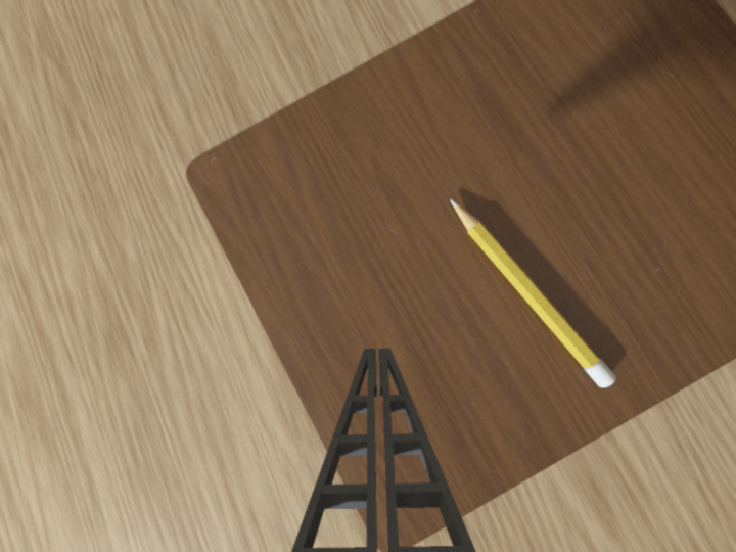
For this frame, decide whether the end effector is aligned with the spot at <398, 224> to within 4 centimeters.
yep
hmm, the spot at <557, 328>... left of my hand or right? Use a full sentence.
Aligning the TCP with the spot at <557, 328> requires a shift to the right.
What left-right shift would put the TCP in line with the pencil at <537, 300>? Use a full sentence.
Taken left-right from the claw, the pencil at <537, 300> is located 9.6 centimeters to the right.
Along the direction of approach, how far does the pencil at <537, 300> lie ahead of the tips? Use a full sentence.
Along where the gripper points, the separation between its tips and the pencil at <537, 300> is 7.1 centimeters.
